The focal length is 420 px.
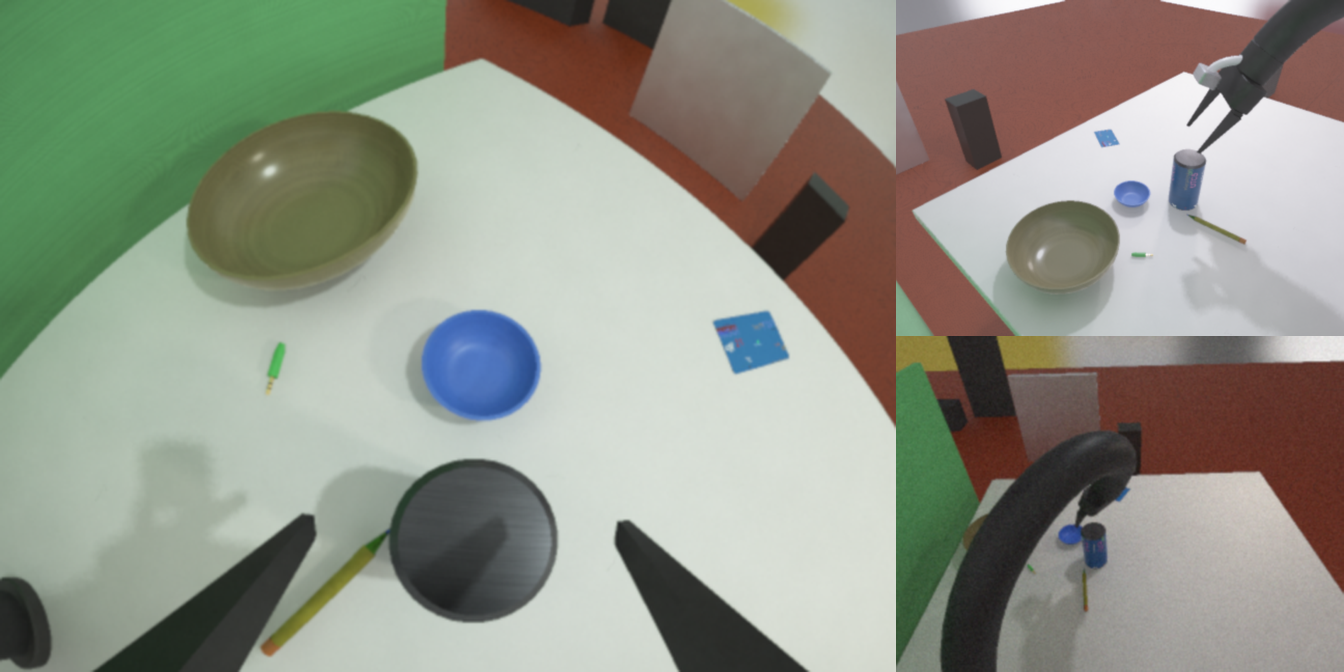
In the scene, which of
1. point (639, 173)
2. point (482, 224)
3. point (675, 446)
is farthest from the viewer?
point (639, 173)

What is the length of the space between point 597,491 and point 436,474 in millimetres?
164

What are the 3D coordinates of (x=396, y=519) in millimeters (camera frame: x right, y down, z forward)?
(-20, 69, 148)

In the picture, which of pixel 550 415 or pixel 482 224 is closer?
pixel 550 415

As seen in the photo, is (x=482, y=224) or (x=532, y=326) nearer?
(x=532, y=326)

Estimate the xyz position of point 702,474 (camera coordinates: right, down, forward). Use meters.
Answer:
(0.194, 0.104, 0.270)

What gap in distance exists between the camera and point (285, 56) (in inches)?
16.26

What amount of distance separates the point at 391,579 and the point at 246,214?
1.089ft

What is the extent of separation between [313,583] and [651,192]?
470 mm

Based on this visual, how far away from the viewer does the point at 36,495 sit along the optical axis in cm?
23.9

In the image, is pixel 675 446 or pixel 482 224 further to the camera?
pixel 482 224

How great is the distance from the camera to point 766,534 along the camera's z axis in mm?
245

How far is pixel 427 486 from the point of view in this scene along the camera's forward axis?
152mm

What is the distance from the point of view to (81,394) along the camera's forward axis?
11.22 inches

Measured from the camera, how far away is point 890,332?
46.64 inches

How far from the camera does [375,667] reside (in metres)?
0.210

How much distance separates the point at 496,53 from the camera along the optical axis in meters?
1.829

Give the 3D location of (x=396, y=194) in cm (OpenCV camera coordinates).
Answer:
(-4.4, -12.1, 34.7)

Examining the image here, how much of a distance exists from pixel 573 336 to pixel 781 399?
0.704ft

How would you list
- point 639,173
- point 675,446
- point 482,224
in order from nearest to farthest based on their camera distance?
point 675,446 → point 482,224 → point 639,173

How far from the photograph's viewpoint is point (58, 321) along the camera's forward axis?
31.8cm

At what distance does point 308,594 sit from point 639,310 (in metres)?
0.334

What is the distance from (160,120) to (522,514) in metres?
0.518
